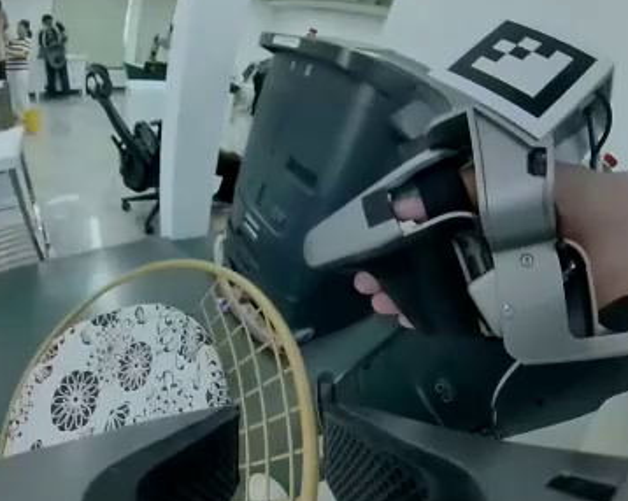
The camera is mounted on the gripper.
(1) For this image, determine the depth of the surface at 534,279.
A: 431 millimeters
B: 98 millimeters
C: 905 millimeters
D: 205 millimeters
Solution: B
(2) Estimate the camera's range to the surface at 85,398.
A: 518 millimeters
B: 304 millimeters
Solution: B
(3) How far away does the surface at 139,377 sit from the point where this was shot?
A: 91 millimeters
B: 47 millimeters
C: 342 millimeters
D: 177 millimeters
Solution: C
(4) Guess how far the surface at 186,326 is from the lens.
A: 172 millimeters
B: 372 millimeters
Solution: B
